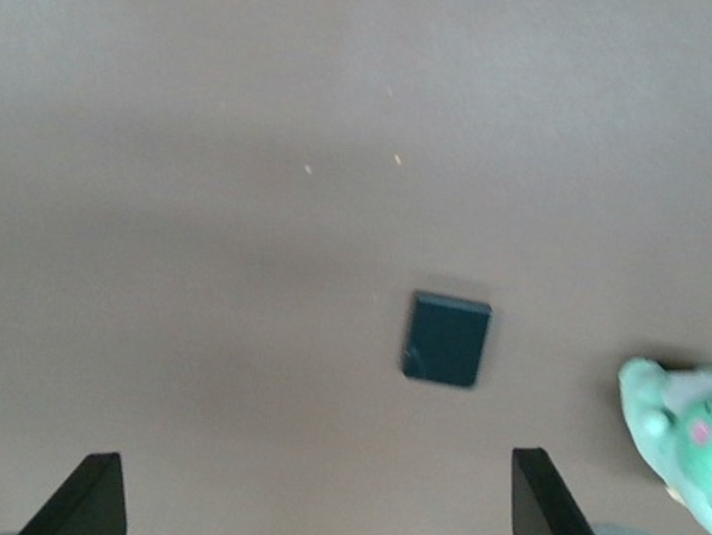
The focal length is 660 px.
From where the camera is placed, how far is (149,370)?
0.681m

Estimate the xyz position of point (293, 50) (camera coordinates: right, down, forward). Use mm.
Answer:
(-57, -198, 588)

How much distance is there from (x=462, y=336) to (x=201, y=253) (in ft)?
0.864

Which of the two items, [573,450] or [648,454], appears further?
[573,450]

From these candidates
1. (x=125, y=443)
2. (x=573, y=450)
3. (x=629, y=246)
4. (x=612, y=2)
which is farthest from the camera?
(x=125, y=443)

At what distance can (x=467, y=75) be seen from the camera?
57.8 centimetres

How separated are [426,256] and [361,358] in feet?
0.396

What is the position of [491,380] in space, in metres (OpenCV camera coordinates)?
(0.131, 0.109, 0.647)

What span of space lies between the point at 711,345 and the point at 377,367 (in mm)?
314

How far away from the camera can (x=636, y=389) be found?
0.590m

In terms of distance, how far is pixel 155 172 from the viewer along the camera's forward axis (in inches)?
24.77

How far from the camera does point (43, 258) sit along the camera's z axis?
0.662 meters

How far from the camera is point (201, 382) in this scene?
2.226 feet

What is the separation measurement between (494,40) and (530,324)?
265 millimetres

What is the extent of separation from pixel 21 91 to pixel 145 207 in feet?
0.532

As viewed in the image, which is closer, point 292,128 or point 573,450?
point 292,128

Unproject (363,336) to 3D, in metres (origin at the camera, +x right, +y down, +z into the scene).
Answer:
(0.008, 0.066, 0.649)

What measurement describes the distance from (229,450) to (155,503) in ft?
0.347

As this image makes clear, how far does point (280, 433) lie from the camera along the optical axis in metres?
0.683

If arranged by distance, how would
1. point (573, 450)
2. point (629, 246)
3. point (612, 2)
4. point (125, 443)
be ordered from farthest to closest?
point (125, 443), point (573, 450), point (629, 246), point (612, 2)

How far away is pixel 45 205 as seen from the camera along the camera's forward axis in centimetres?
64.8

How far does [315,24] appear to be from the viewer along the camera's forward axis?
0.580 metres

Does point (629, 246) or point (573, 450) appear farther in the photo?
point (573, 450)
